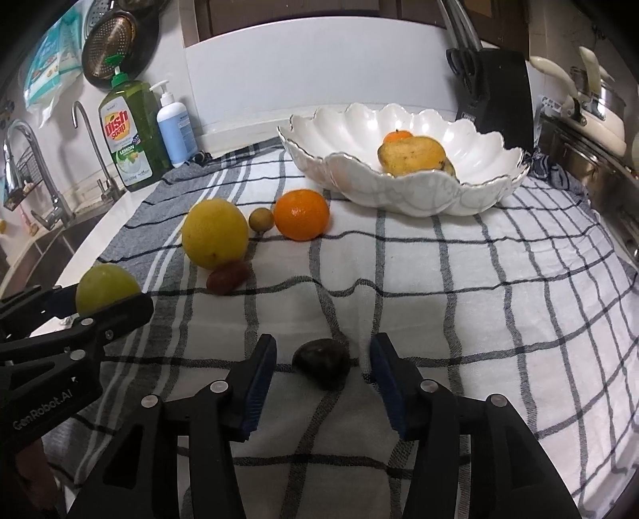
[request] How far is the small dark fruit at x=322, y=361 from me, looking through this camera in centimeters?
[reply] 11.7
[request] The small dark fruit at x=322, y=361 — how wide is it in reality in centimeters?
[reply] 2.9
